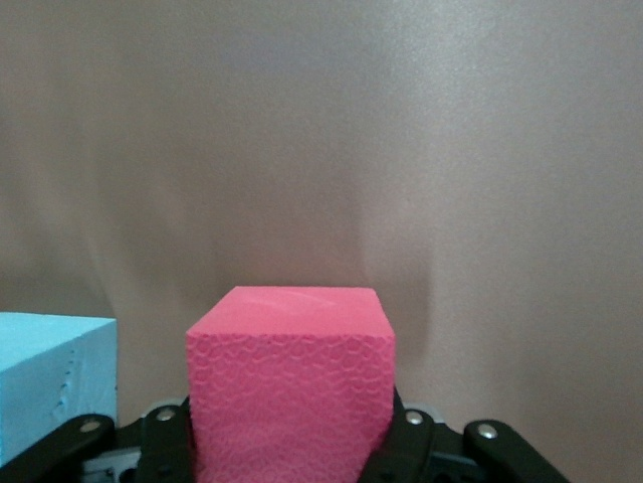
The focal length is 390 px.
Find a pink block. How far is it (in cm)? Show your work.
Pixel: (291, 364)
Opposite edges: (190, 384), (393, 384)
Span in pixels = 393 - 190 = 203 px
True span ≈ 5.3 cm
Distance = focal length × true span / span in pixels = 390 × 5.3 / 203 = 10.2 cm
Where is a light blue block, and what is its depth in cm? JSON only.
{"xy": [56, 357], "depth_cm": 14.1}
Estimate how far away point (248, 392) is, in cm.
10.0
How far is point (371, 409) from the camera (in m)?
0.103
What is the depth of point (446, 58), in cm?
15.7
